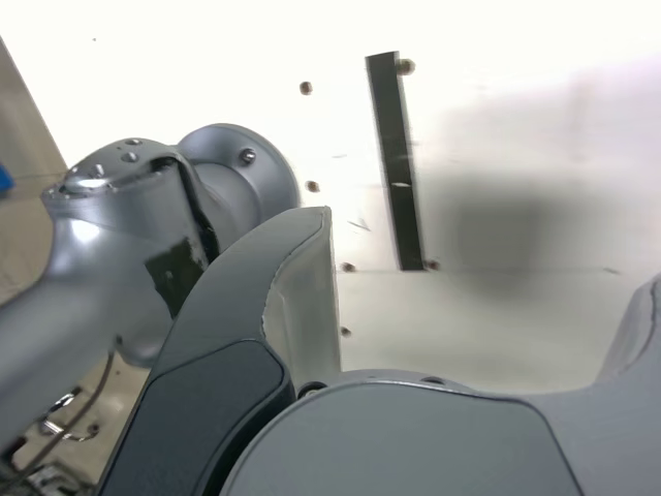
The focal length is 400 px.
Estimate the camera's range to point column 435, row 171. 26 centimeters
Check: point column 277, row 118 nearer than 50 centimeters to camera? yes
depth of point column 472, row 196 26 centimeters
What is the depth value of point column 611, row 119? 22 centimeters
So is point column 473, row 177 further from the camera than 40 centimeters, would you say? no
